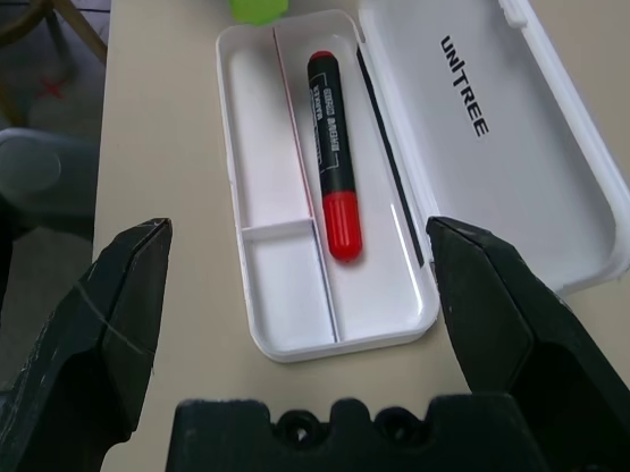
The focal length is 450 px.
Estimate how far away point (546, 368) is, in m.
0.08
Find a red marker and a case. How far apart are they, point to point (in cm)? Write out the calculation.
Red marker: pixel (324, 73), depth ≈ 25.4 cm
Case: pixel (472, 129), depth ≈ 19.0 cm
Gap in the image plane ≈ 7.0 cm
Depth gap = 25.4 − 19.0 = 6.4 cm
Total distance = √(gap in the image plane² + depth gap²) = √(7.0² + 6.4²) = 9.5 cm
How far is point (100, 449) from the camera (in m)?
0.08
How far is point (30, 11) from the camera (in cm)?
109.6
